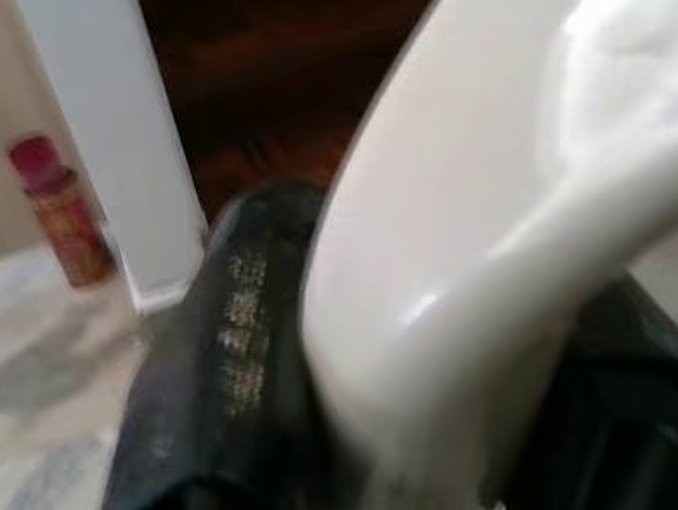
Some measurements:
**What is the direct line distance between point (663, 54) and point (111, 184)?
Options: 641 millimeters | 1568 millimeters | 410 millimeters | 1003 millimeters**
1003 millimeters

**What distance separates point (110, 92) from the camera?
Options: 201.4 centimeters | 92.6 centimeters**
92.6 centimeters

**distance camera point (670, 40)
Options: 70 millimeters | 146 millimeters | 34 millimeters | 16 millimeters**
70 millimeters

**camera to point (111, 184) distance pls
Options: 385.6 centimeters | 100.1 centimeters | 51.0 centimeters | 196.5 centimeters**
100.1 centimeters

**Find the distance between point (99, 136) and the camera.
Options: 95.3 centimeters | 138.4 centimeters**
95.3 centimeters

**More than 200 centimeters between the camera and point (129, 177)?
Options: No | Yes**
No

